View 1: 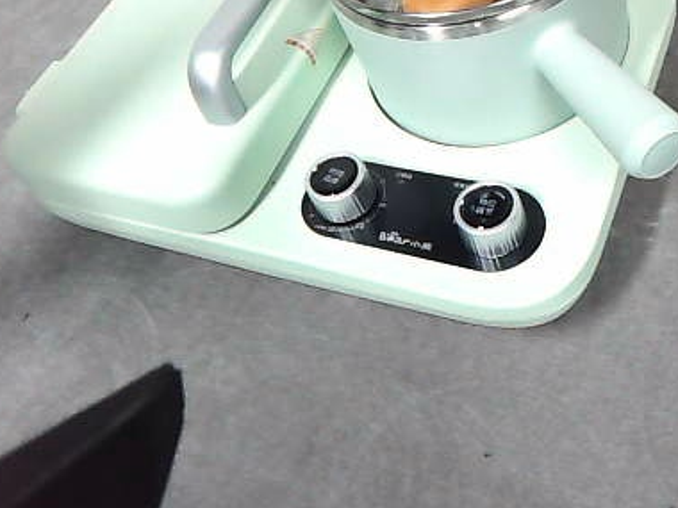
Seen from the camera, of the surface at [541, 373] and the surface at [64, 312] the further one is the surface at [64, 312].
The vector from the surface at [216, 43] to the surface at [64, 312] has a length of 20.6 cm.
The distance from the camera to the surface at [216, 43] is 42.9 cm.
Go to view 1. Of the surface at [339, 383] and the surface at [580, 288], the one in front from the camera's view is the surface at [580, 288].
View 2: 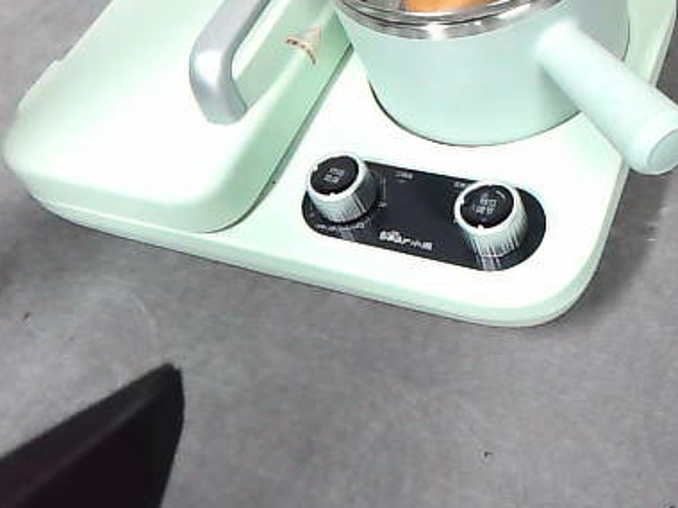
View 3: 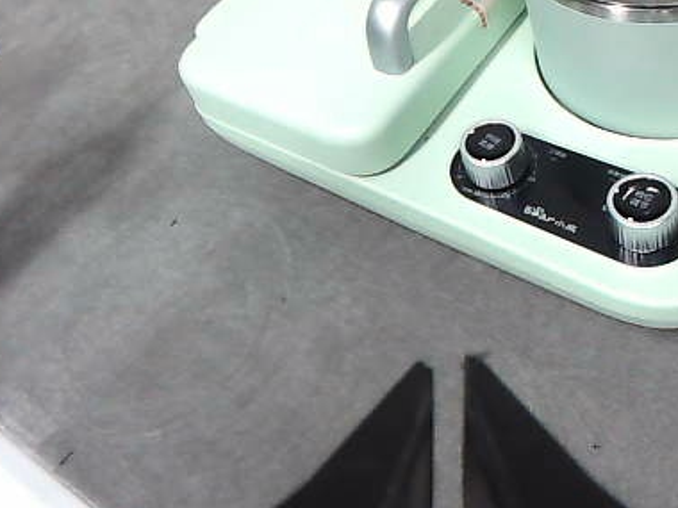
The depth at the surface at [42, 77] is 69.3 cm.
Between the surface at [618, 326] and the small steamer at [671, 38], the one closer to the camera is the small steamer at [671, 38].
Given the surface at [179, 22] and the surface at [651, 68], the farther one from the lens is the surface at [179, 22].
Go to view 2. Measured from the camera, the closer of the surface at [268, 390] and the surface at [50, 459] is the surface at [50, 459].
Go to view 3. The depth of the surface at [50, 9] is 74.8 cm.
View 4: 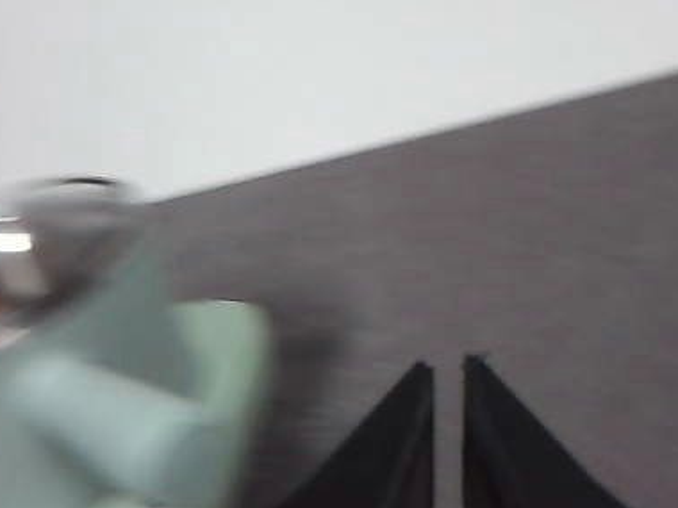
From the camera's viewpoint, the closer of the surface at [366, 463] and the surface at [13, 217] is the surface at [366, 463].
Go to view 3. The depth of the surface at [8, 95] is 69.2 cm.
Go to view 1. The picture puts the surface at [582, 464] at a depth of 37.1 cm.
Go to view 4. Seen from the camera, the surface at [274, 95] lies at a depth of 73.5 cm.
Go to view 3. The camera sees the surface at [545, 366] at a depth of 40.9 cm.
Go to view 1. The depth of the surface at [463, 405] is 40.7 cm.
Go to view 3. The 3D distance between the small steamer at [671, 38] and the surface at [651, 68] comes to 2.1 cm.
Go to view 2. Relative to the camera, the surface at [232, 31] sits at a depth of 43.1 cm.
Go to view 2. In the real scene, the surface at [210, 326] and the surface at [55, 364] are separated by 9.6 cm, point to point.
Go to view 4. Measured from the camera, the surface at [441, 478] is 36.4 cm away.
